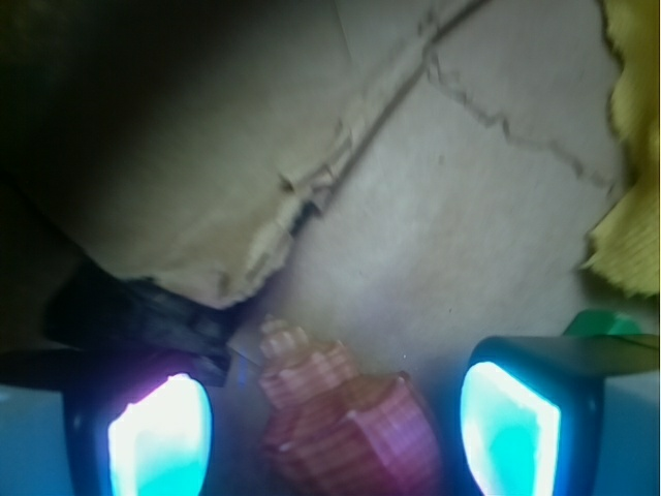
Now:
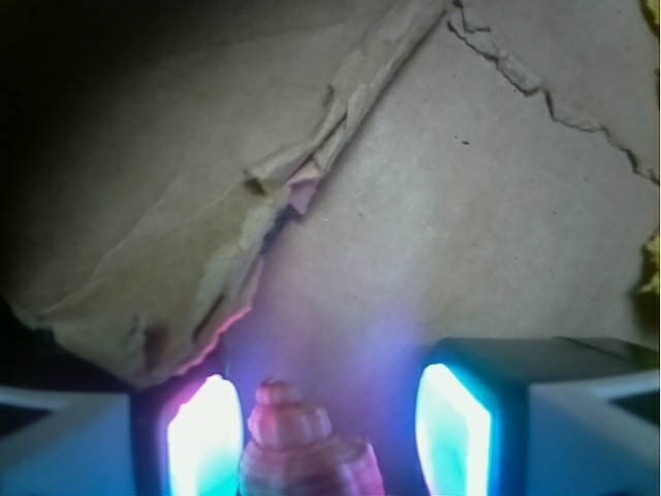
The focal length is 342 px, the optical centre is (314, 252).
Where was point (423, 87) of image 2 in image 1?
[409, 121]
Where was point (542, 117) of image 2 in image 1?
[500, 139]
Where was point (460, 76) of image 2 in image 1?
[436, 112]
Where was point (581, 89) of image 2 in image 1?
[533, 116]
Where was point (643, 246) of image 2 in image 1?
[587, 234]
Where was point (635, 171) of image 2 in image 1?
[579, 177]
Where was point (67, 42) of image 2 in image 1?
[151, 91]
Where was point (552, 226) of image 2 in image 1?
[509, 220]
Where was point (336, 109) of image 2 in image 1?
[343, 134]
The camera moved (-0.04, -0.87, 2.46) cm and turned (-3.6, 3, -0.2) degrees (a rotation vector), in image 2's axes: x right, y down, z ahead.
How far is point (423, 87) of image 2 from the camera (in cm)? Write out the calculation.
Match in image 1: (409, 121)
Lens distortion: small
Without the rotation = (409, 121) rotated by (3.6, -3, 0.2) degrees = (393, 98)
Disparity in x = 393 - 423 = -30 px
Pixels from centre = 393 - 314 = 79 px
Depth = (focal length * move right - pixels from centre * move ahead) / disparity = (342 * (-0.04) - 79 * 2.46) / (-30) = (-13.68 - 194.34) / (-30) = -208.02 / (-30) = 6.9 cm
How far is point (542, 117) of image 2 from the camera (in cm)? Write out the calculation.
Match in image 1: (500, 139)
Lens distortion: too large to triangulate
Depth by eye ~ 6.6 cm
